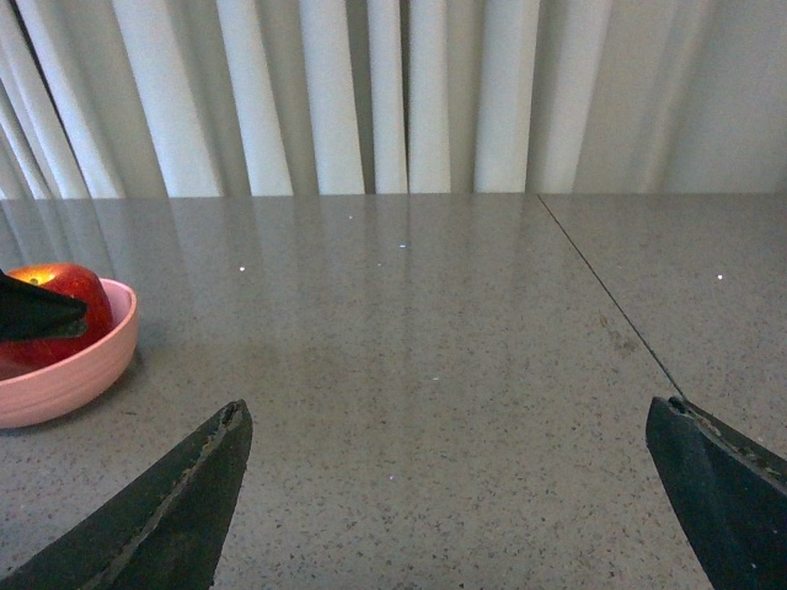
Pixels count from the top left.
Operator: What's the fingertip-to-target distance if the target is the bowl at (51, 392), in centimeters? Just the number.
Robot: 28.9
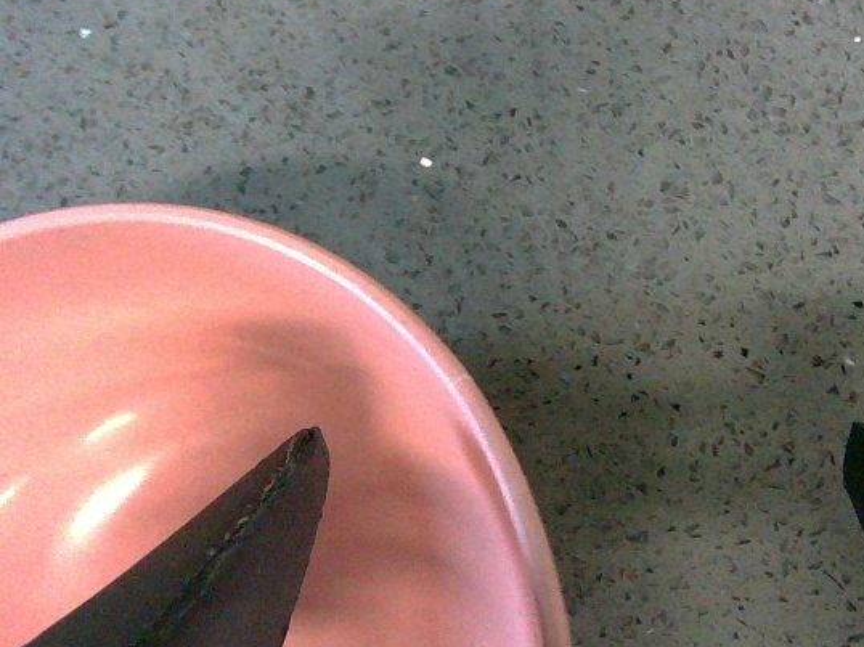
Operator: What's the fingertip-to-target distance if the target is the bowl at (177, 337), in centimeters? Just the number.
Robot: 7.5
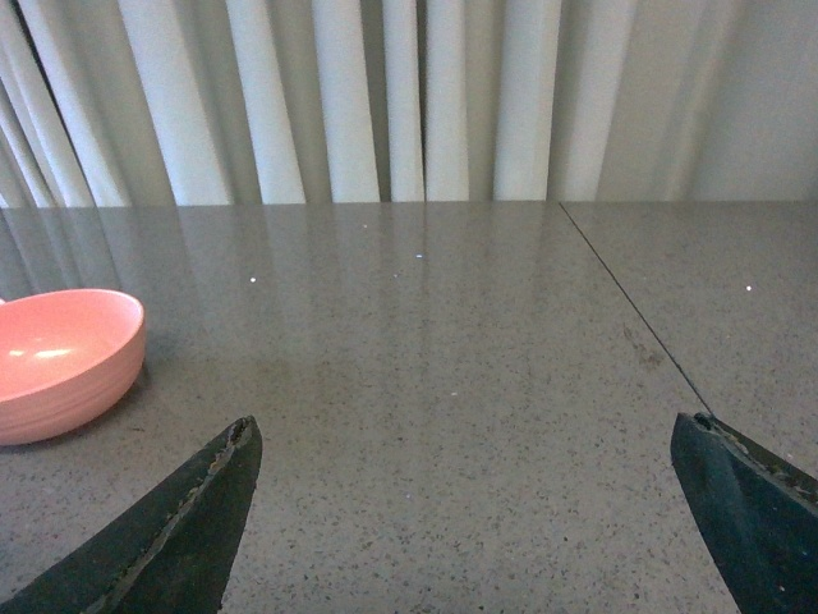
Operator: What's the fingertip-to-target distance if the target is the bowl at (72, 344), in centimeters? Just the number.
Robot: 38.7
